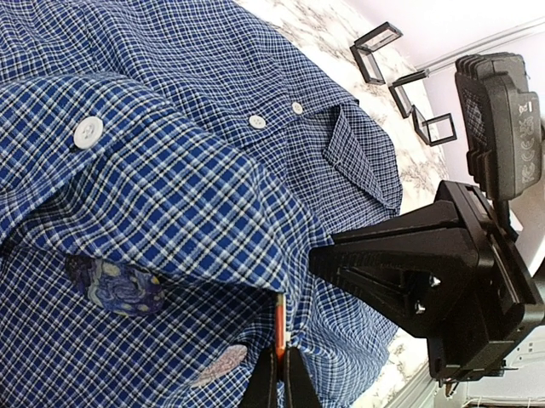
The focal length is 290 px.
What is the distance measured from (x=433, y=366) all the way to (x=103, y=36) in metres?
0.276

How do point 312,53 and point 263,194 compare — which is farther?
point 312,53

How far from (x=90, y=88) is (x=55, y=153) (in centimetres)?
2.8

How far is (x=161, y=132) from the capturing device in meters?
0.093

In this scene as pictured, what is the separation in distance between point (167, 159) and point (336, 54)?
0.375 meters

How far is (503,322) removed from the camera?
0.277 ft

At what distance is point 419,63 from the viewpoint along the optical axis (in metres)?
0.719

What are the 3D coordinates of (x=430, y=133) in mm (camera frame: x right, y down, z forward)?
(363, -183, 604)

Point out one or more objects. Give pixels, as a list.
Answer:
- thin orange strip [279,321]

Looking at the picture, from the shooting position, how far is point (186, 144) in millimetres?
95

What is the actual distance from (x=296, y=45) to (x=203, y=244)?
31.2 centimetres

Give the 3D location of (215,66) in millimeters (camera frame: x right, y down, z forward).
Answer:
(-48, -110, 199)

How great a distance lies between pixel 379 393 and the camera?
0.952ft

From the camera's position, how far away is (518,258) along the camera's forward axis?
9.4 cm

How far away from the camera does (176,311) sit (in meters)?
0.114

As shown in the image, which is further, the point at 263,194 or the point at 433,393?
the point at 433,393

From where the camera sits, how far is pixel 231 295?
0.120 m

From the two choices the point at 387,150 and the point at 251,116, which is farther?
the point at 387,150
